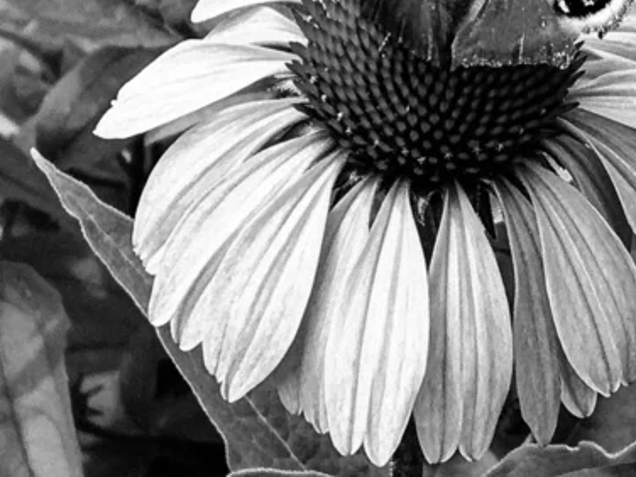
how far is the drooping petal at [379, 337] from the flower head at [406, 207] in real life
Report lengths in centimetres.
Around 2 cm
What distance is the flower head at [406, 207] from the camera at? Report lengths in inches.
Around 10 in
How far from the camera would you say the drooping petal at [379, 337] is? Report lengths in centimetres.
Around 23 cm
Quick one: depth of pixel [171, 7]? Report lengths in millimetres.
Around 307 mm
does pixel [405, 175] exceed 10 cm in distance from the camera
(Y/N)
Y
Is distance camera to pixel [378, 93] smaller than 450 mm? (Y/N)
Y
